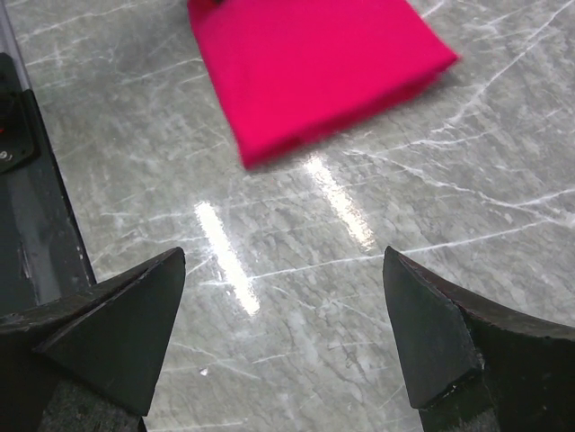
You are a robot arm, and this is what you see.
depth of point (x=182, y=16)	18.6 inches.
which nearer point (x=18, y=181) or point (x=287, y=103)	Point (x=287, y=103).
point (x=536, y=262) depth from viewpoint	11.9 inches.
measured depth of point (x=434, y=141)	13.8 inches.
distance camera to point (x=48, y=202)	16.6 inches.
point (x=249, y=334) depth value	13.1 inches.
